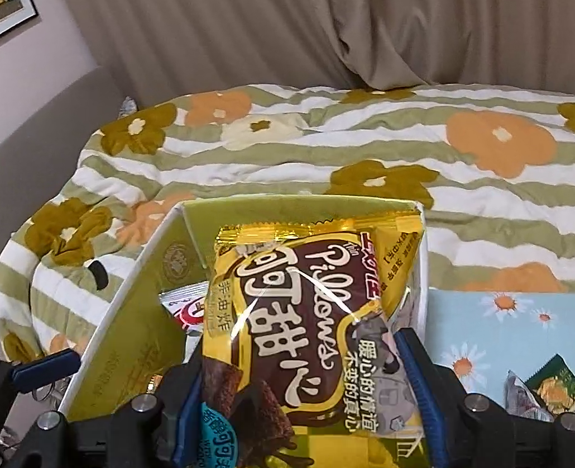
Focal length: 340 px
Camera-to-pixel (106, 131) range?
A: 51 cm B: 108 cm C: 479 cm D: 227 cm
B

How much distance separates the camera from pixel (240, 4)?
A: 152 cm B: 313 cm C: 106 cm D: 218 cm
C

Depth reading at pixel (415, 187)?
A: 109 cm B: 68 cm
B

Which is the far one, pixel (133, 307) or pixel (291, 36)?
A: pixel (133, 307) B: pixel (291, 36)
B

